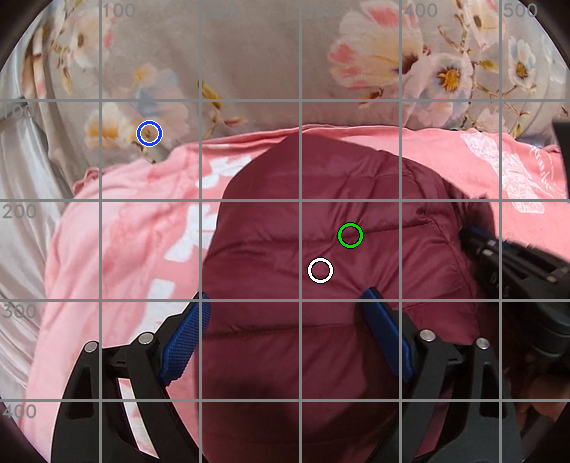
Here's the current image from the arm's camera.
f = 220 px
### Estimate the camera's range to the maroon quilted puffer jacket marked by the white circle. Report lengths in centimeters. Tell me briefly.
Estimated at 11.3 centimetres.

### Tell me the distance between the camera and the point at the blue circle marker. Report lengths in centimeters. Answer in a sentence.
The point at the blue circle marker sits about 38.0 centimetres away.

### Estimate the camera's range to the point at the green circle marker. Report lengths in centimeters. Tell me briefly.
Roughly 12.4 centimetres from the viewpoint.

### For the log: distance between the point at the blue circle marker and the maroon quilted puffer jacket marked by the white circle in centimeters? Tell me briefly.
About 47.7 centimetres.

